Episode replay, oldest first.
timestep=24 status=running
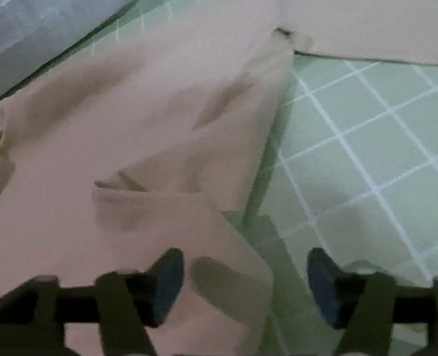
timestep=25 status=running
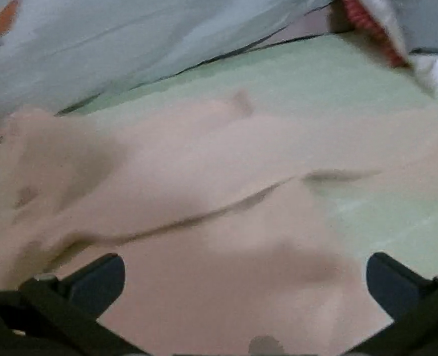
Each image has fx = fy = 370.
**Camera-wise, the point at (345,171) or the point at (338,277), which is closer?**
The point at (338,277)

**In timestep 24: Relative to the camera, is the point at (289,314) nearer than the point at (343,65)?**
Yes

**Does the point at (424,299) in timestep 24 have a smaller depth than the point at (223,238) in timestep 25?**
Yes

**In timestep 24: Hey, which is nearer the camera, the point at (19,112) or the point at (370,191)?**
The point at (370,191)

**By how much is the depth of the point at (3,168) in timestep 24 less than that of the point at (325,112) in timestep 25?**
5.5cm

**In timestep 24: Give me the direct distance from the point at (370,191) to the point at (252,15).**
23.5cm

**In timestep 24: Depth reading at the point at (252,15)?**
34.6cm

